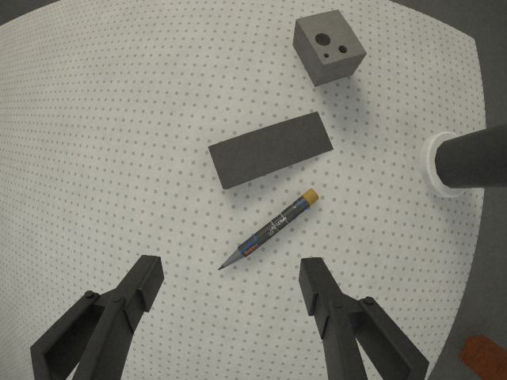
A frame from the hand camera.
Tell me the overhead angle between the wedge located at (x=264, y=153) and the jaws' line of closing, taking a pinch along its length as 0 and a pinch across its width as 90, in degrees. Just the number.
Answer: 21
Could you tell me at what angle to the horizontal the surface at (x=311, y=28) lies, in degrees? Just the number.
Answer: 0
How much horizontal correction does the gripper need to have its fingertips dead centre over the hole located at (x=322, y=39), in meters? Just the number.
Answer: 0.230
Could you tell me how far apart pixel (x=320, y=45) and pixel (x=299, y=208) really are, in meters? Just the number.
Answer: 0.185
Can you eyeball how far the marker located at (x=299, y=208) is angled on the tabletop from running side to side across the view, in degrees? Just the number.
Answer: 39
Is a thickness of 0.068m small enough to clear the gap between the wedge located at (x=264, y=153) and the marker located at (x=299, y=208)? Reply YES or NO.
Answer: NO
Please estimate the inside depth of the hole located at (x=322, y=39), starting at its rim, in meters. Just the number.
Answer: 0.009
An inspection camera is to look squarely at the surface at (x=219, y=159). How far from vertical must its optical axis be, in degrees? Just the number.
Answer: 9
